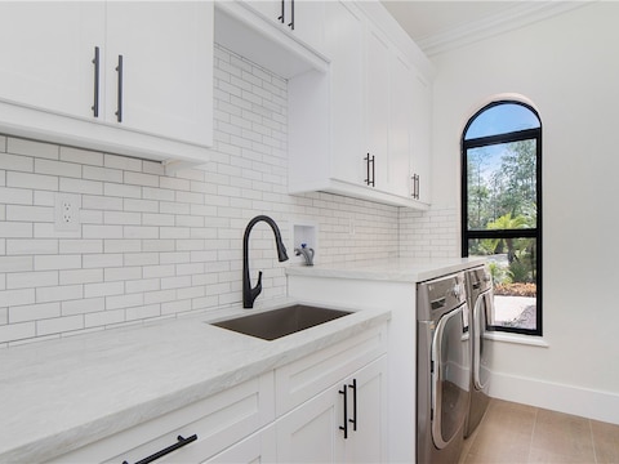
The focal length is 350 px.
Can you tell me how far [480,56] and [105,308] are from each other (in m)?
3.42

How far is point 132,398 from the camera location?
2.25 feet

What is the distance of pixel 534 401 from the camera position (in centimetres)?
287

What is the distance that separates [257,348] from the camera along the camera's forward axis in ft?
3.45

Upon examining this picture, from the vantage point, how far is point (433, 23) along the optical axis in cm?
306

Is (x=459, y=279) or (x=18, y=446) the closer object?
(x=18, y=446)

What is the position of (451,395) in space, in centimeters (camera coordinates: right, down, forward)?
(72, 83, 185)

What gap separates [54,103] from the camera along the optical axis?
2.72 ft

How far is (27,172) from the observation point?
103 centimetres

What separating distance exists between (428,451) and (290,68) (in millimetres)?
1992

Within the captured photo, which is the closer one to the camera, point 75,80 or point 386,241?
point 75,80

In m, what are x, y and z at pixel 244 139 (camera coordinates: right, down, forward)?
(-0.34, -0.47, 1.78)

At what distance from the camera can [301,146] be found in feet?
6.56

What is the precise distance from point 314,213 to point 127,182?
3.97ft

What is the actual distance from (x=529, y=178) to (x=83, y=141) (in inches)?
128

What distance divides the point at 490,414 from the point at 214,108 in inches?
111

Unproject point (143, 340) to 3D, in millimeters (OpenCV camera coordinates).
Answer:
(-534, 351, 1100)

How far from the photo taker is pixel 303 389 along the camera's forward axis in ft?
3.78

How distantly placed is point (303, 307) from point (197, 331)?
73 cm

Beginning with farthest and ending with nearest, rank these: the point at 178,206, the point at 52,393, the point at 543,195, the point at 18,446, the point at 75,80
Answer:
the point at 543,195 > the point at 178,206 > the point at 75,80 > the point at 52,393 > the point at 18,446

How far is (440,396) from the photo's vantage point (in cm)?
170

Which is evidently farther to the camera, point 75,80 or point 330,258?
point 330,258

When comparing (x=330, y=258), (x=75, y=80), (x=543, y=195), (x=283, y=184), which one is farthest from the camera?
(x=543, y=195)
